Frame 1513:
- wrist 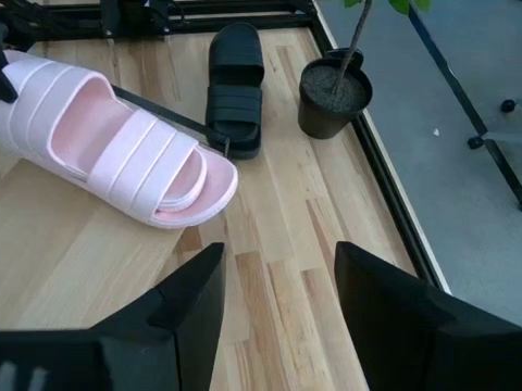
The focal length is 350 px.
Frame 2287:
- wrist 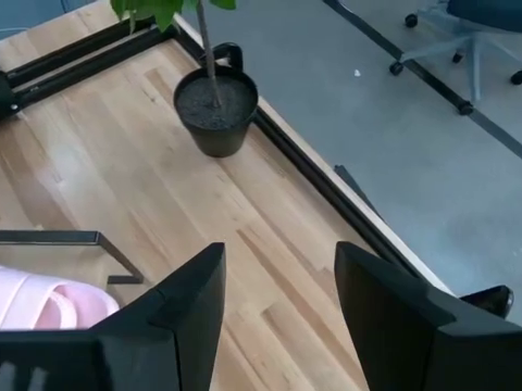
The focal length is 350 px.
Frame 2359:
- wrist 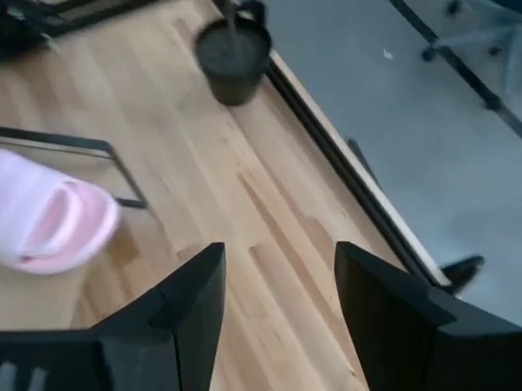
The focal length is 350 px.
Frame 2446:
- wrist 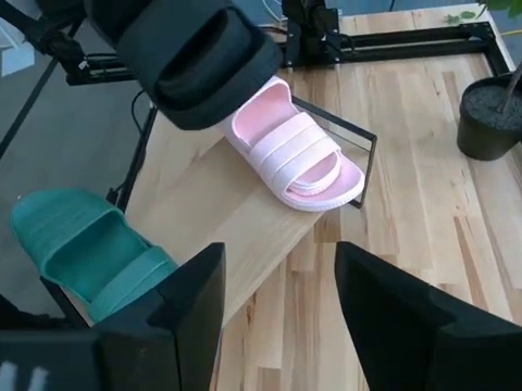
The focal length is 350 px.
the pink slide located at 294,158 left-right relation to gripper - Right.
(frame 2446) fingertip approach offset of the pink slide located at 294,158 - 0.325 m.
